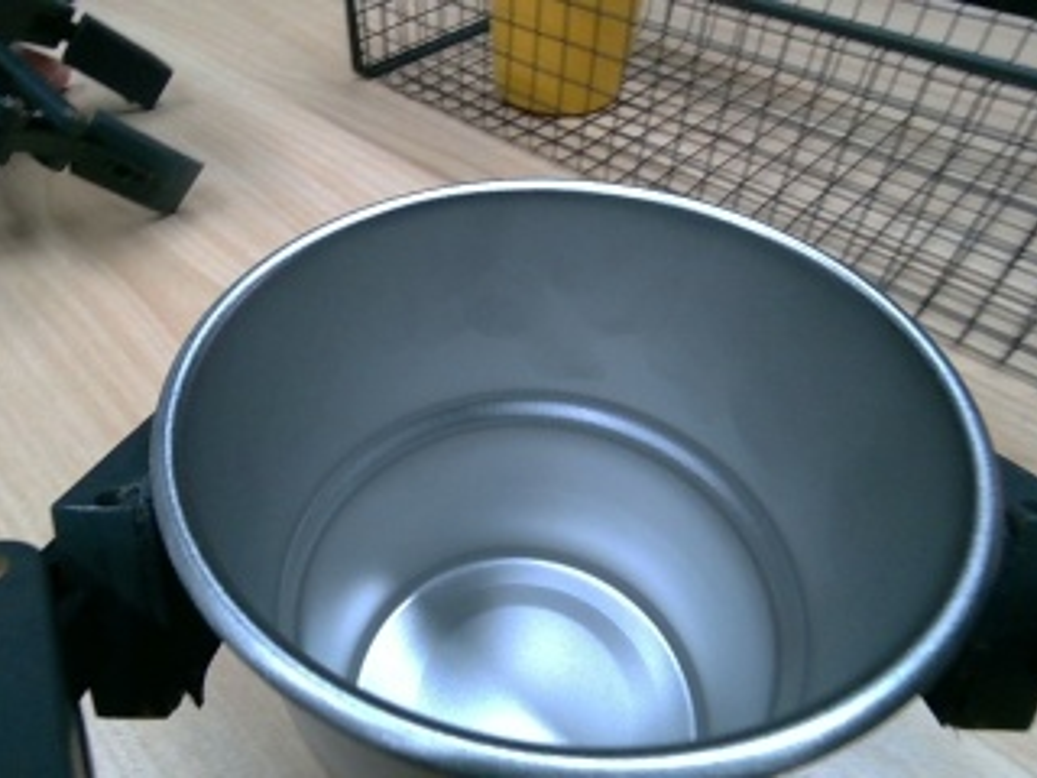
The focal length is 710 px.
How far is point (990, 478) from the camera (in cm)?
6.5
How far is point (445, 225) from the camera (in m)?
0.097
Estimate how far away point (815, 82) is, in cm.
34.1
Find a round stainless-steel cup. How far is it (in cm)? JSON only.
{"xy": [575, 478], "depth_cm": 12.2}
